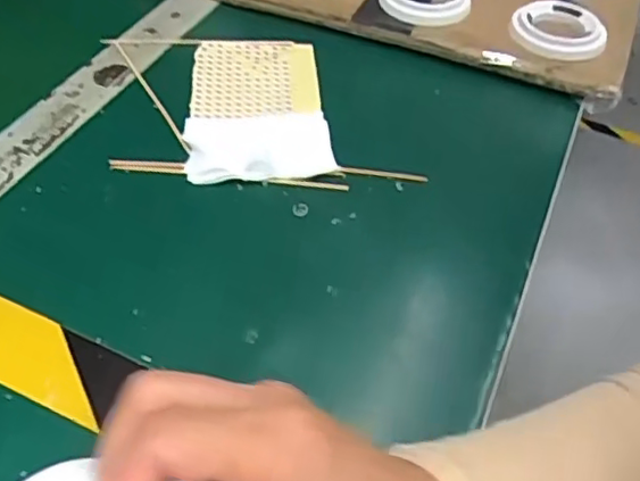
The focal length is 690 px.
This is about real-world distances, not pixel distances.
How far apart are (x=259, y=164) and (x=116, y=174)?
0.298 ft

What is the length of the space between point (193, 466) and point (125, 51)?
1.342ft

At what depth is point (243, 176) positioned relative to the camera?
0.427 m

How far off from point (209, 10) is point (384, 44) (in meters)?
0.157

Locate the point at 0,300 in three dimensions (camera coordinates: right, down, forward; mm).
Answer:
(-167, 31, 359)

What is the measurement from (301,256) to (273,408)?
20.9 cm

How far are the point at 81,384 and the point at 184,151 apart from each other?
0.169 meters

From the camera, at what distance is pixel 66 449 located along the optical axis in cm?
31.0

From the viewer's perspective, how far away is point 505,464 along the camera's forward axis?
0.256 m

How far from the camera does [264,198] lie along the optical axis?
423 mm

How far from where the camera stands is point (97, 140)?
44.8 centimetres

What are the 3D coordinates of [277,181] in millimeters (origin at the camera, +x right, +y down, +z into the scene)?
(-26, -37, 428)

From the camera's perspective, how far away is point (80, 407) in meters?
0.322

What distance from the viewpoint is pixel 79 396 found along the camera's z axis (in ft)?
1.069

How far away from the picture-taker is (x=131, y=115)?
0.472 metres

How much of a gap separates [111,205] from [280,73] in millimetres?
170

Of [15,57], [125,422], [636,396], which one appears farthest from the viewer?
[15,57]

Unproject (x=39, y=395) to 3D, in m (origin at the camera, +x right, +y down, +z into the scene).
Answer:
(-0.131, 0.072, 0.324)

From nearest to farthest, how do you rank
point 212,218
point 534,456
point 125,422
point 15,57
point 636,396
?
point 125,422
point 534,456
point 636,396
point 212,218
point 15,57

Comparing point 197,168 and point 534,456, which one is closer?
point 534,456

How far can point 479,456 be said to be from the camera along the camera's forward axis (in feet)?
0.844

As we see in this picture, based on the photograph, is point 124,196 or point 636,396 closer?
point 636,396

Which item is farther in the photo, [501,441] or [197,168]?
[197,168]
